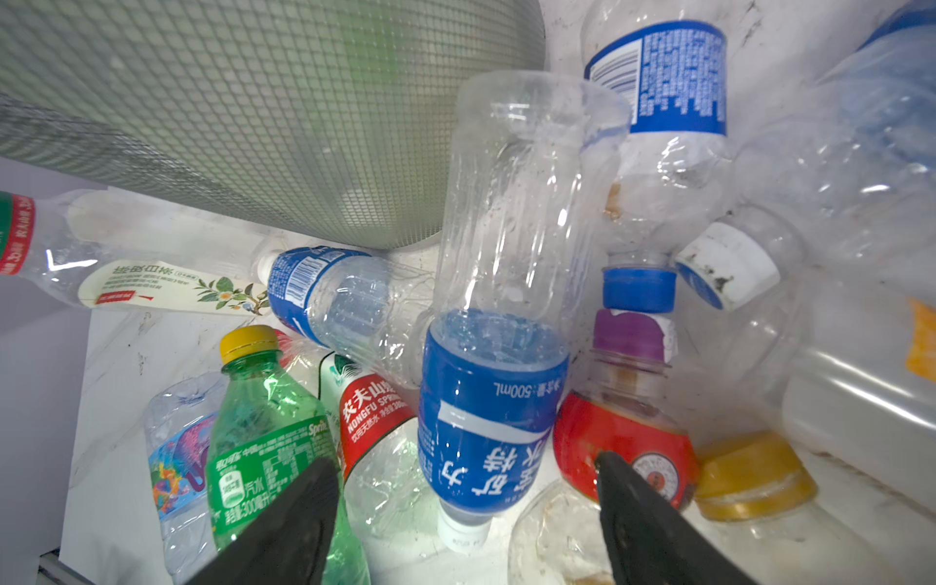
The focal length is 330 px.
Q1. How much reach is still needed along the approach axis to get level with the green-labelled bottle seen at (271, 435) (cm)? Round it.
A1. 5 centimeters

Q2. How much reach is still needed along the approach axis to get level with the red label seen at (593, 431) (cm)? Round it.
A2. 3 centimeters

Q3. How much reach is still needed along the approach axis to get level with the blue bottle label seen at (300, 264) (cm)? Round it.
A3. 13 centimeters

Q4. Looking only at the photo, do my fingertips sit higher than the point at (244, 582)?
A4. yes

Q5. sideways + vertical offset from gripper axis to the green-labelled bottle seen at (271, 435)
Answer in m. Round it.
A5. 0.09 meters left; 0.05 meters down

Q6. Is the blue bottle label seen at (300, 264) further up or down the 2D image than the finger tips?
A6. up

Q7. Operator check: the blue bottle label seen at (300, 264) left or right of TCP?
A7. left

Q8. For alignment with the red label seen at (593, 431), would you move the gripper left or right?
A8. right

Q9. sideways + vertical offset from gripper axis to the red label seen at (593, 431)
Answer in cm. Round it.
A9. 5 centimeters right; 2 centimeters down

